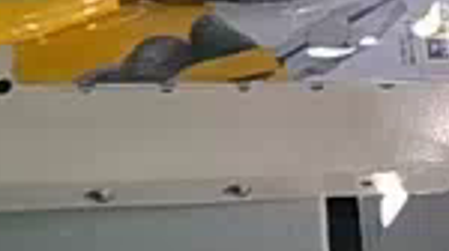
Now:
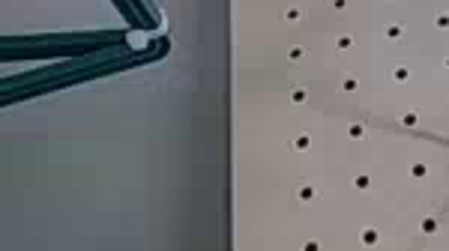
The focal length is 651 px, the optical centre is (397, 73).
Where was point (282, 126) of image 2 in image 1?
out of view
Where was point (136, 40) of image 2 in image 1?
out of view
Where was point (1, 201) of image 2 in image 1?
out of view
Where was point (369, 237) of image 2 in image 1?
out of view
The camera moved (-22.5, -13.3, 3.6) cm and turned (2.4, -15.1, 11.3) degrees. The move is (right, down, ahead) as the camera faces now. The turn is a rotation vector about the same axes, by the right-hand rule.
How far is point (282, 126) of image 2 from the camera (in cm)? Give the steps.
Match in image 1: out of view, so can't triangulate
Depth by eye ≈ 35.1 cm
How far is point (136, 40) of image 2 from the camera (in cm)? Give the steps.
Match in image 1: out of view, so can't triangulate
Depth by eye ≈ 27.6 cm
